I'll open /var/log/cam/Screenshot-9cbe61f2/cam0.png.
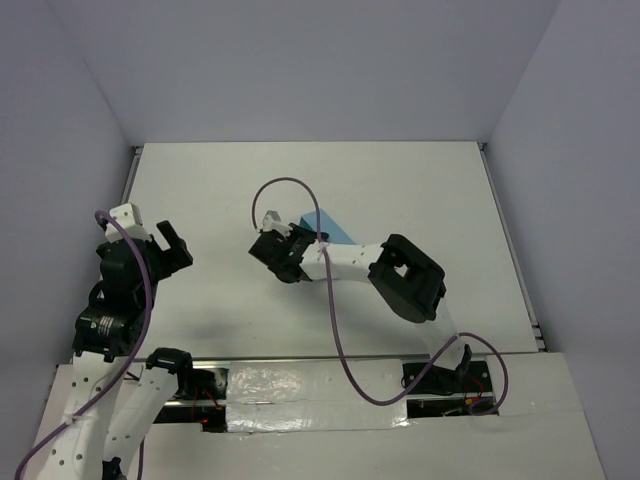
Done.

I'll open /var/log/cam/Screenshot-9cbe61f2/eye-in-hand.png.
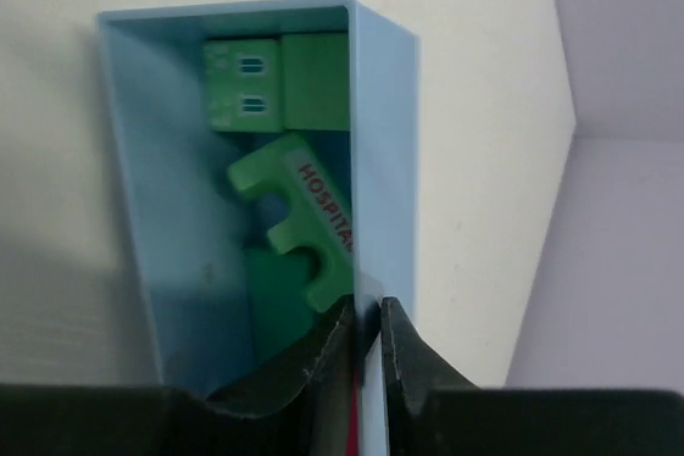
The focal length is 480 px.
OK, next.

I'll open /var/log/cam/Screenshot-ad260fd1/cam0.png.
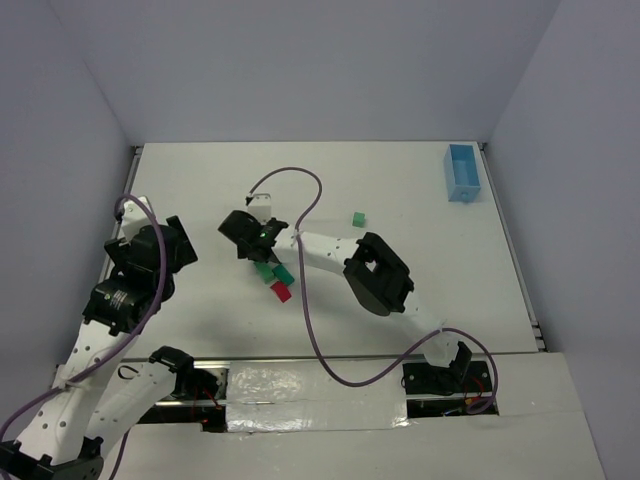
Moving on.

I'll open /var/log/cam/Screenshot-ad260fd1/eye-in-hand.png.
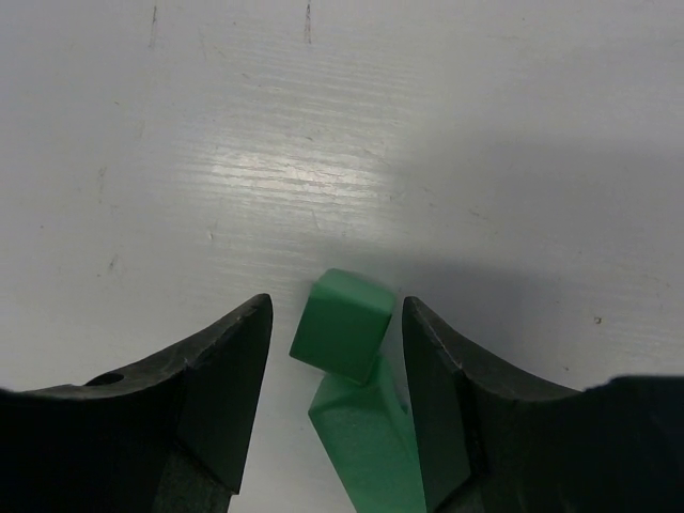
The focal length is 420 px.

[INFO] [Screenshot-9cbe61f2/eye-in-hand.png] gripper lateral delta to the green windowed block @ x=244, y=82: Left by 4 centimeters
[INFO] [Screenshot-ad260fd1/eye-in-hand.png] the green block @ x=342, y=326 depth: 14 centimeters
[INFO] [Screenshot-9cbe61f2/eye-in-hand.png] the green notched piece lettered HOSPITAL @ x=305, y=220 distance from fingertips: 4 centimeters
